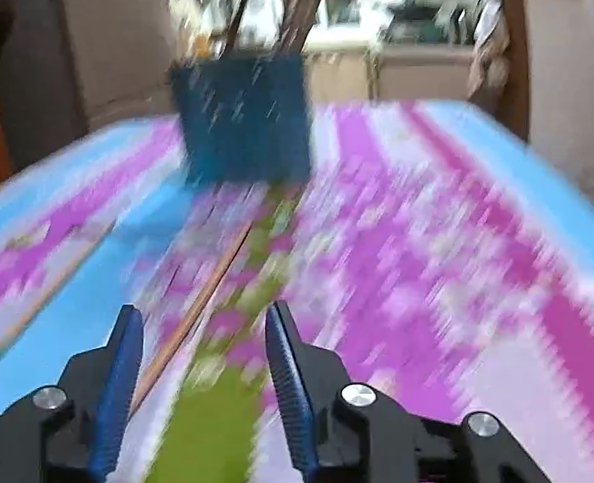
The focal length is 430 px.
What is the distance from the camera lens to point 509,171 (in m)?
0.439

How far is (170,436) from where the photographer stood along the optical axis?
0.570ft

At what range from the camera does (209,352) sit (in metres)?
0.226

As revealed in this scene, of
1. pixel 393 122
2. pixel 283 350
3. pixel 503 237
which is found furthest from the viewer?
pixel 393 122

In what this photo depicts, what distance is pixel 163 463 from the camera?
16.0 centimetres

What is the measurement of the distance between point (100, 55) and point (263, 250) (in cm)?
96.7

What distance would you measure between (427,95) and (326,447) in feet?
6.033

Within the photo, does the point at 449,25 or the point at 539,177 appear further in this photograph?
the point at 449,25

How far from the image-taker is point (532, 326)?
0.221 metres

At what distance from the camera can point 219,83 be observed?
1.291 feet

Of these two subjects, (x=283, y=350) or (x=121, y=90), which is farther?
(x=121, y=90)

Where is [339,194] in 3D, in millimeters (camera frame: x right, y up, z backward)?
(42, 45, -413)

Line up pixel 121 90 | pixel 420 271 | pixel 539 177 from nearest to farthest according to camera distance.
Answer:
pixel 420 271 < pixel 539 177 < pixel 121 90

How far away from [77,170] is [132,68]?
0.706 meters

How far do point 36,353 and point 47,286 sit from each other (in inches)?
3.39

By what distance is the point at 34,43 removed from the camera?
0.892m

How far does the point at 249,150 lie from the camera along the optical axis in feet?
1.397

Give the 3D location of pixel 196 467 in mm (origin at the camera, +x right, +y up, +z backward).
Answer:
(-38, -97, -160)

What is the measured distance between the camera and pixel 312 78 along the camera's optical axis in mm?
3111

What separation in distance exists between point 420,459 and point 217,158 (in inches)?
15.77

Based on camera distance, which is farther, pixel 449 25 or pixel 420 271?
pixel 449 25

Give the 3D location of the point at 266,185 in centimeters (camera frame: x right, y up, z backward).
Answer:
(-3.1, 5.9, -44.2)

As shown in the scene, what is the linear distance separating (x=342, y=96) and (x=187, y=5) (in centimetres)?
137.7
